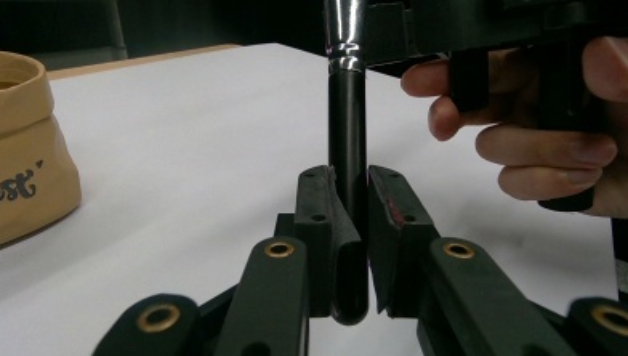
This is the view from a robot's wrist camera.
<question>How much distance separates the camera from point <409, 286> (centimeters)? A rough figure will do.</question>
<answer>About 8 centimeters from the camera.</answer>
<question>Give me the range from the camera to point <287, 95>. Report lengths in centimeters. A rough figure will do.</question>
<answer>It's 40 centimeters away.</answer>
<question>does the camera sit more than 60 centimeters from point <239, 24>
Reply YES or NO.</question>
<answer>YES.</answer>
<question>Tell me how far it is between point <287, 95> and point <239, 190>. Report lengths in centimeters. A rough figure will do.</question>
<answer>Roughly 19 centimeters in a straight line.</answer>
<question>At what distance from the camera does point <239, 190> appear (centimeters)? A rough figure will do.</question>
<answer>The camera is 23 centimeters from point <239, 190>.</answer>
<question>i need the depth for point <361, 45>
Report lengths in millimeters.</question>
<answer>94 millimeters, roughly.</answer>
